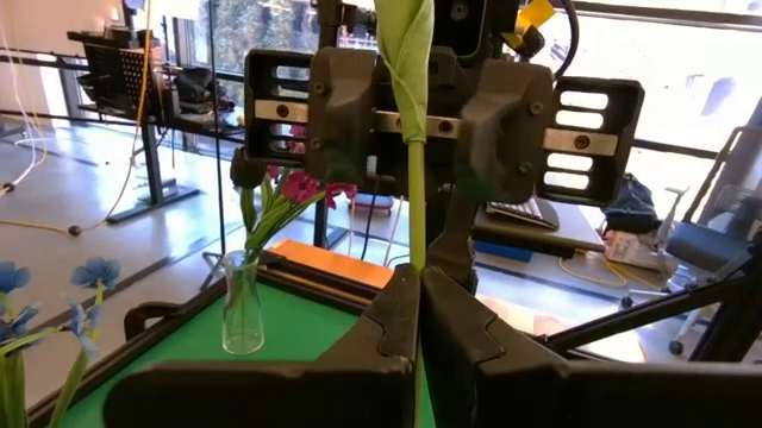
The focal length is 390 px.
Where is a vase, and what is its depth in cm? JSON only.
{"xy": [242, 313], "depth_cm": 52.9}
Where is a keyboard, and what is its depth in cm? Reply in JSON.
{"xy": [532, 212], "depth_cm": 98.0}
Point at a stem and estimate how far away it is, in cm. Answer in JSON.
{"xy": [417, 186], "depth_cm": 11.2}
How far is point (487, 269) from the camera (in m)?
2.637
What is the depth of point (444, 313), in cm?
7.6
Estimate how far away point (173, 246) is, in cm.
247.5
